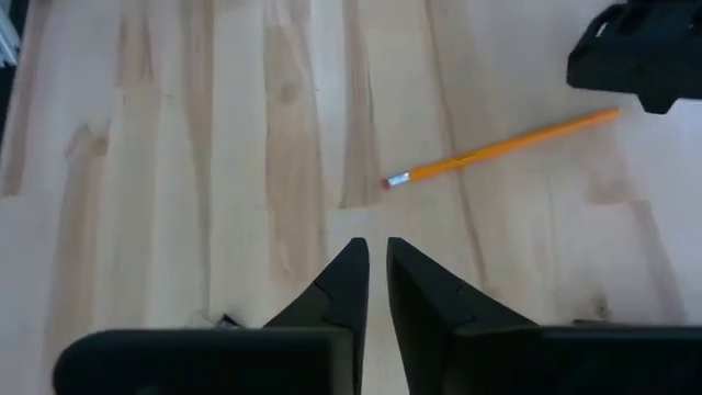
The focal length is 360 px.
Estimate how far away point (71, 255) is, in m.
0.27
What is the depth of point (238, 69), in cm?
30.2
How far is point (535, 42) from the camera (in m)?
0.28
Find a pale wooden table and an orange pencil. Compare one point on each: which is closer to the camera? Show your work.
Pale wooden table: pixel (199, 132), depth ≈ 29.0 cm
Orange pencil: pixel (505, 145), depth ≈ 26.0 cm
Comparison: 26.0 < 29.0
Closer to the camera: orange pencil
